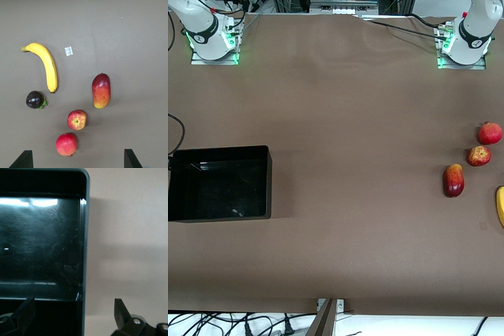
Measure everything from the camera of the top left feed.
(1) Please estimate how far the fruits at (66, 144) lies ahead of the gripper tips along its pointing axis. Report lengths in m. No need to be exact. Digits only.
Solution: 0.37
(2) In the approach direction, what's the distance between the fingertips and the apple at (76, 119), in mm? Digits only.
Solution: 359
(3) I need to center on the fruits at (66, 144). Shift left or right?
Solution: left
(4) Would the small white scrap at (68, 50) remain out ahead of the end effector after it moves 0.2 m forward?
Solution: yes
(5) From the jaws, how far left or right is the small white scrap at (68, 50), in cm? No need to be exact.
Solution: 6 left
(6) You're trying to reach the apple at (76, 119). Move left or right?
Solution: left
